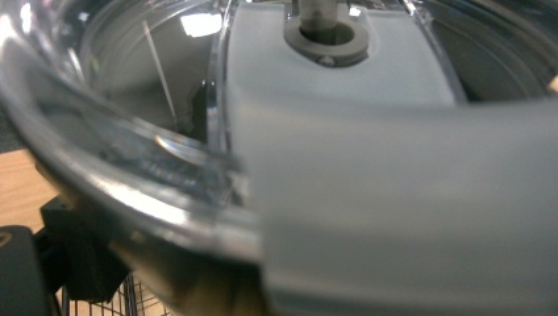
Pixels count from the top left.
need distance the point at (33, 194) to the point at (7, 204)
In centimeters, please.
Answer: Best guess: 2 centimeters.
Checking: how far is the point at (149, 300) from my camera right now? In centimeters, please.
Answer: 20 centimeters or so.
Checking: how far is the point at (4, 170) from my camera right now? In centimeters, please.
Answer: 26 centimeters or so.
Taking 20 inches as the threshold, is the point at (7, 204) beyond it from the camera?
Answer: No.
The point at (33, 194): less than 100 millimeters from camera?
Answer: No.
